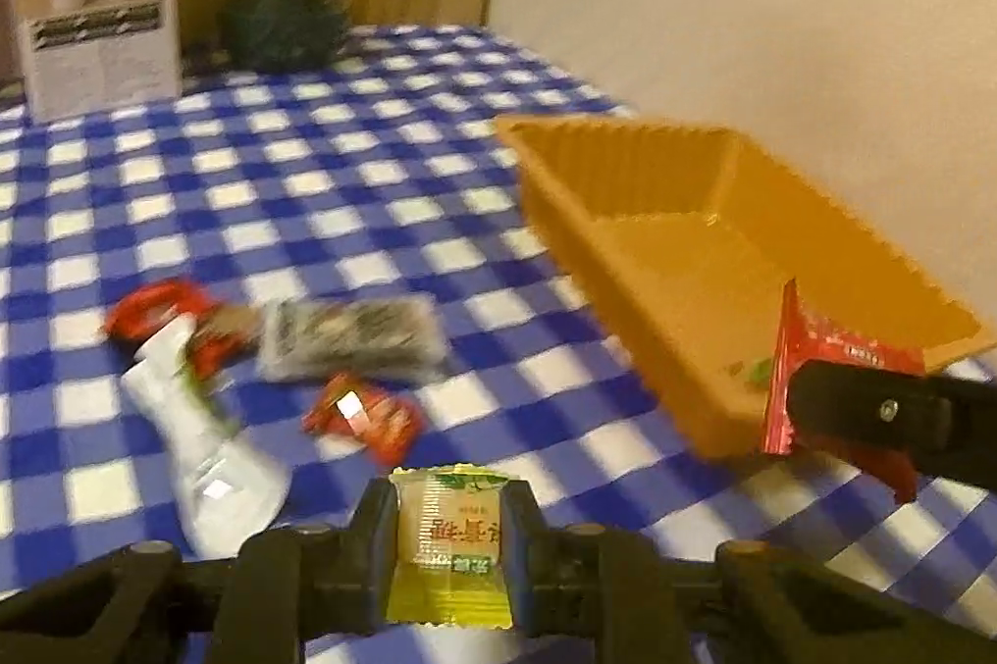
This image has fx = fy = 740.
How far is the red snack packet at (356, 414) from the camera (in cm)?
31.7
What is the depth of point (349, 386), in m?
0.314
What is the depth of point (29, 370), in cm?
31.6
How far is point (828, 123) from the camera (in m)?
0.496
